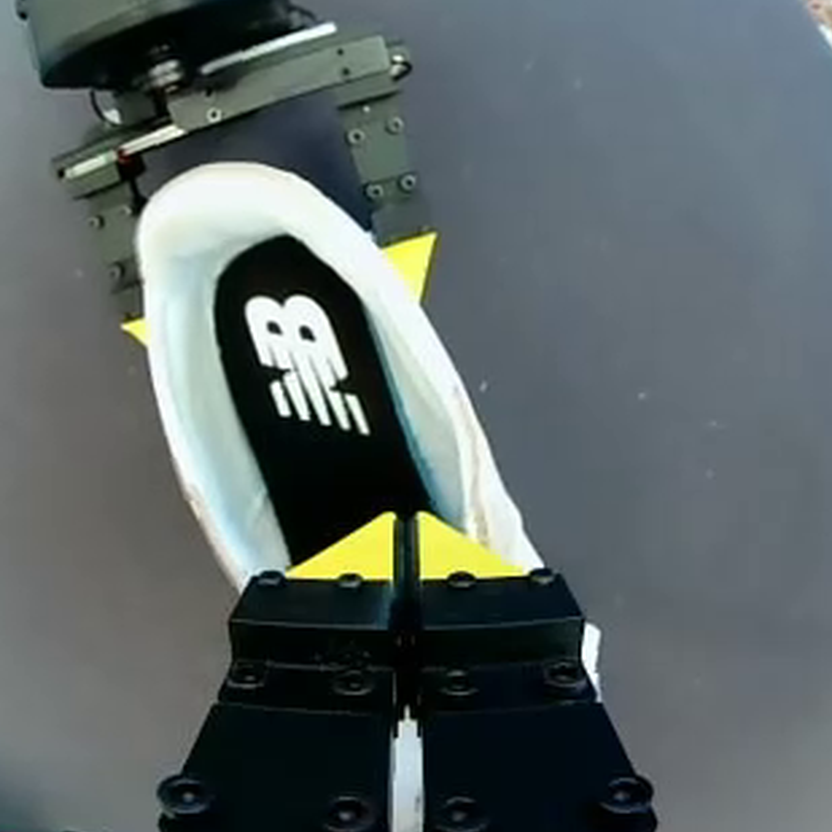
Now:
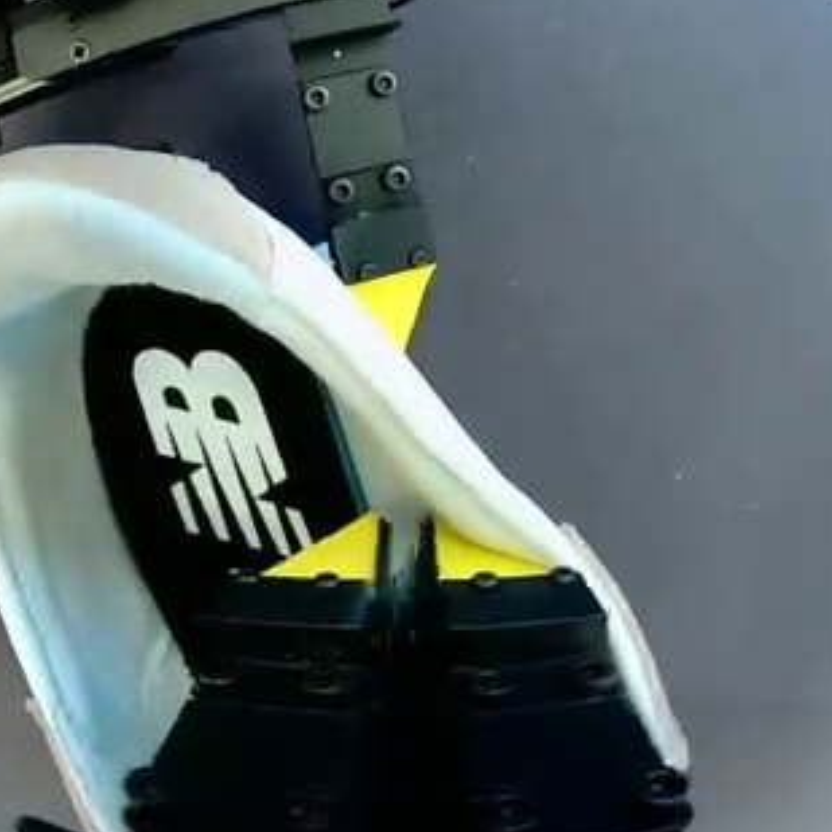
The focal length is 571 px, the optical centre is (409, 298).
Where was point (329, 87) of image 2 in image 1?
[363, 130]
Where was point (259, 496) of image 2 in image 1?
[329, 389]
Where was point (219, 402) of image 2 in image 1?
[303, 329]
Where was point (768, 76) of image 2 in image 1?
[721, 84]
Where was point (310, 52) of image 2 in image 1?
[349, 110]
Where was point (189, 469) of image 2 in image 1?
[283, 373]
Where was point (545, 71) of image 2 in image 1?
[525, 100]
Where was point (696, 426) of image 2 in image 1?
[653, 363]
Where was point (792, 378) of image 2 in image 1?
[742, 328]
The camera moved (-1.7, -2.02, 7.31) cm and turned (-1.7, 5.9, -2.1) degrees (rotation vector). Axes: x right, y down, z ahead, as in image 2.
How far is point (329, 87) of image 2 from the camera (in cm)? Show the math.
Same point in image 1: (363, 130)
Lens distortion: too large to triangulate
Estimated depth ≈ 10.9 cm
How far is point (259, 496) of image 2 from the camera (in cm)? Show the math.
Same point in image 1: (329, 389)
Lens distortion: too large to triangulate
Estimated depth ≈ 12.4 cm
